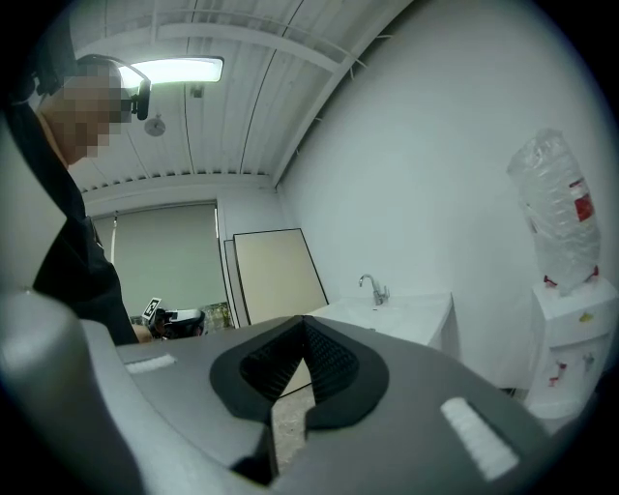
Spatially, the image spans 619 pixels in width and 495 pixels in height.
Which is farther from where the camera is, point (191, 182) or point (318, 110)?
point (191, 182)

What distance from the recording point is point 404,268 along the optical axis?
89.0 centimetres

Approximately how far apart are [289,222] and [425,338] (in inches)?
84.39

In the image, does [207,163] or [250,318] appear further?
[207,163]

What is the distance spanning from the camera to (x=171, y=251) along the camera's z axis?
1628mm

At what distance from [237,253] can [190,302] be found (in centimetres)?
106.2

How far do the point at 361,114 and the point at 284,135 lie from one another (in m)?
1.09

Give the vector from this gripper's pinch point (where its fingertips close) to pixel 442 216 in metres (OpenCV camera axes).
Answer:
(0.771, -0.222, 0.537)

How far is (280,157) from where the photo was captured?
1.92 m

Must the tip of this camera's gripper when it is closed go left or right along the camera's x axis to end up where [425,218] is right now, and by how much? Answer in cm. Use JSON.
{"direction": "right", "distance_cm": 71.7}

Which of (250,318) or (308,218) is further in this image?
(308,218)

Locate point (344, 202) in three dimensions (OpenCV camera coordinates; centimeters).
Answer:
(34.4, -39.9, 129.2)

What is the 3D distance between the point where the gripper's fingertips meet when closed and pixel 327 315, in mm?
1141

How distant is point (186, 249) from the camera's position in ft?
5.71

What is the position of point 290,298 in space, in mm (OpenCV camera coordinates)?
(-185, 576, 1542)

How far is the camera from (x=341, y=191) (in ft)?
4.26

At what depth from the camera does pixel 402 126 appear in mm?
706

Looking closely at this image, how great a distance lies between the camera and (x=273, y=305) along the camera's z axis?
1.43 m

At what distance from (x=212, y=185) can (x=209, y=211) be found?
1.368 feet

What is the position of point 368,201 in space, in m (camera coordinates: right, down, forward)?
(0.479, -0.351, 1.080)

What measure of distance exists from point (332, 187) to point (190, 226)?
2.08 m

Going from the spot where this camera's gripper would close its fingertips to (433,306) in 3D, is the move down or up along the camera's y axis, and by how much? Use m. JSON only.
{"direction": "down", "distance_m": 0.282}

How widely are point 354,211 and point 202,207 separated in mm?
2245

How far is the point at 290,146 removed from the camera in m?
1.64

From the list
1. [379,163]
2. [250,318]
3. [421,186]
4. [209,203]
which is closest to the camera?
[421,186]

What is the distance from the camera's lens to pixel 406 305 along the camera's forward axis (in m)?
0.82

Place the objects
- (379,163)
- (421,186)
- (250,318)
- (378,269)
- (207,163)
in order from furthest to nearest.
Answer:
(207,163) → (250,318) → (378,269) → (379,163) → (421,186)
